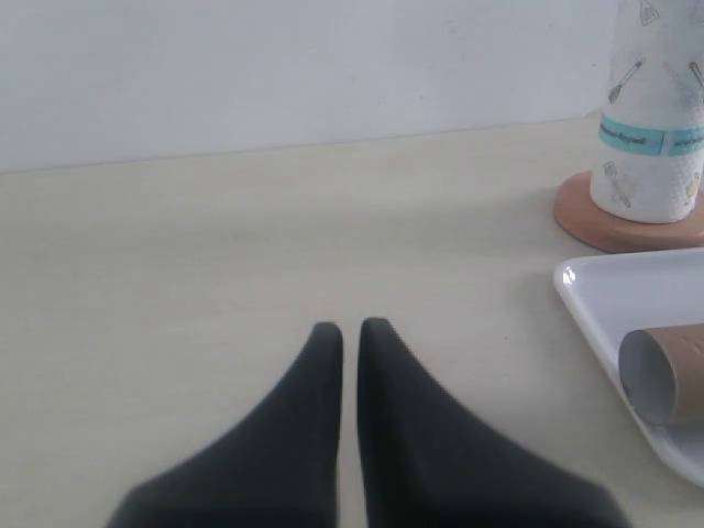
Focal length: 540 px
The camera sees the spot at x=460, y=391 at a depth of 33.7 centimeters.
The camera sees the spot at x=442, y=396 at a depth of 8.4 centimeters.
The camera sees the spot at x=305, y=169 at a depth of 62.5 centimeters.
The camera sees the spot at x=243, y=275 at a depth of 45.7 centimeters.
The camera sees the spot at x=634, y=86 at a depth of 39.8 centimeters.
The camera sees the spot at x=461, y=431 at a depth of 7.3 centimeters.
